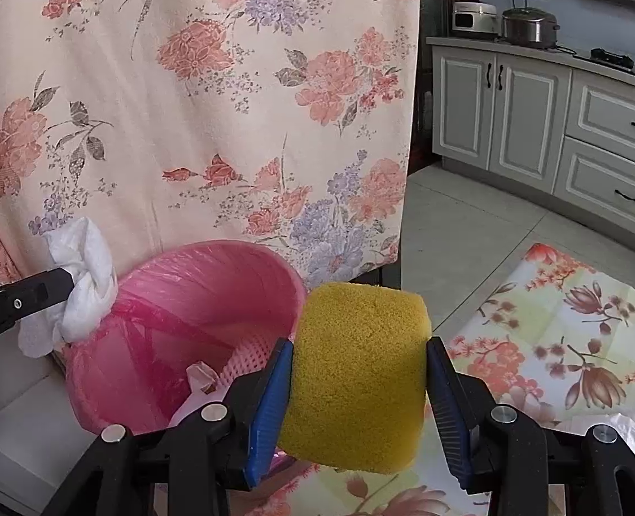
How far into the scene is the spot at (611, 192), counting from the camera? Tell me briefly. -> The range from the camera to the spot at (611, 192) is 112.3 centimetres.
How far into the scene is the spot at (536, 108), counting from the camera? Tell me briefly. -> The range from the camera to the spot at (536, 108) is 126.3 centimetres.
How far into the scene is the spot at (196, 25), counting from the camera? Tell me briefly. -> The range from the camera to the spot at (196, 25) is 30.4 centimetres.
How far into the scene is the spot at (254, 499), counting from the camera? Tell me briefly. -> The range from the camera to the spot at (254, 499) is 23.9 centimetres.
How far into the scene is the spot at (583, 3), counting from the camera? Tell me briefly. -> The range from the camera to the spot at (583, 3) is 106.2 centimetres.
How far into the scene is the spot at (555, 331), counting from the camera? Tell me briefly. -> The range from the camera to the spot at (555, 331) is 29.3 centimetres.
Please report the distance between the lens and the spot at (332, 453). Tell me briefly. -> The spot at (332, 453) lies at roughly 10.4 centimetres from the camera.
